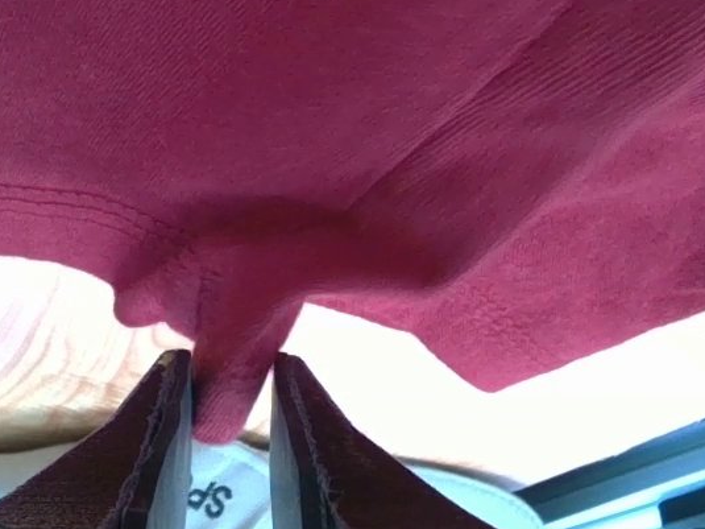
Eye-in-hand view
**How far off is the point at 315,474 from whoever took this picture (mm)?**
It's roughly 89 millimeters from the lens.

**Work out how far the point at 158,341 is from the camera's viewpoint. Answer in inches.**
Roughly 9 inches from the viewpoint.

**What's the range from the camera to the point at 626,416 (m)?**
0.28 meters, roughly.

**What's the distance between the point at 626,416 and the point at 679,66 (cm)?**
It's about 17 centimeters.

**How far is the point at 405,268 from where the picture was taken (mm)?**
Maybe 160 millimeters.

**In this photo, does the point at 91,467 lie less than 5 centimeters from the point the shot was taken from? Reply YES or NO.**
NO

